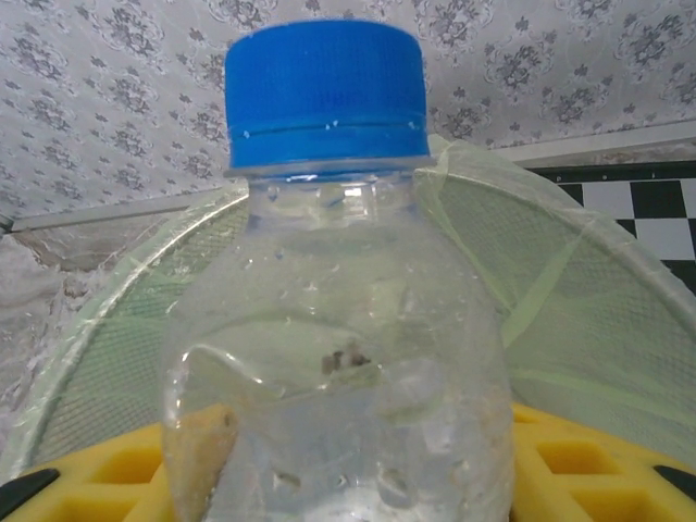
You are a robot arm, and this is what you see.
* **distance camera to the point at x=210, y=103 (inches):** 19
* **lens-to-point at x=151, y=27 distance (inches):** 15
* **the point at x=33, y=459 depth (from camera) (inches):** 7
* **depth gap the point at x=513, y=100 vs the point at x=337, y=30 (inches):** 15
